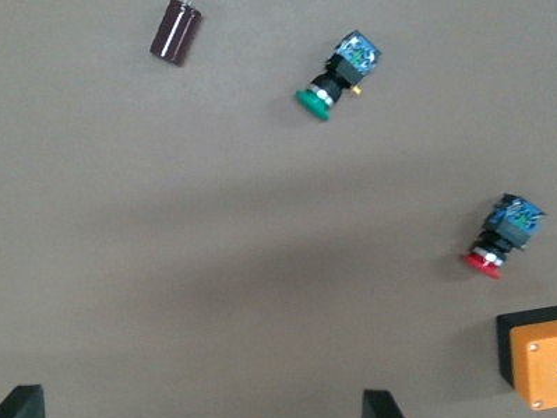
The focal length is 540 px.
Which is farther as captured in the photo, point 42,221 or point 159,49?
point 42,221

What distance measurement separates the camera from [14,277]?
0.53 m

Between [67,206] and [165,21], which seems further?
[67,206]

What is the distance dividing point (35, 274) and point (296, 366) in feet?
0.93

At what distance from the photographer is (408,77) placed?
1.684 ft

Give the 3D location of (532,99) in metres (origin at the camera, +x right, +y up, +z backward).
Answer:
(0.240, 0.103, -0.525)

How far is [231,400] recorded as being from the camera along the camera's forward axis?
568mm

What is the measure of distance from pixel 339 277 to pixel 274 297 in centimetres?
6.9

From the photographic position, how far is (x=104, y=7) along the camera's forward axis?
0.48 meters

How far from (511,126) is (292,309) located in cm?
27.7

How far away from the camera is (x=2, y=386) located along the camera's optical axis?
1.800 ft

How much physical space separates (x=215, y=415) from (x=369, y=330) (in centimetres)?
18.6

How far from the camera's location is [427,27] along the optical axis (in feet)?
1.66

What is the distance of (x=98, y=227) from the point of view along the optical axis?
522mm

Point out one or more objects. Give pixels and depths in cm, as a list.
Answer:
- orange box (554,359): 51.2 cm

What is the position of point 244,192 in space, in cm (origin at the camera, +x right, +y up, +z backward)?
(-3.3, 1.6, -52.5)

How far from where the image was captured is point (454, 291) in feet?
1.83

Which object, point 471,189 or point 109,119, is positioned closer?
point 109,119
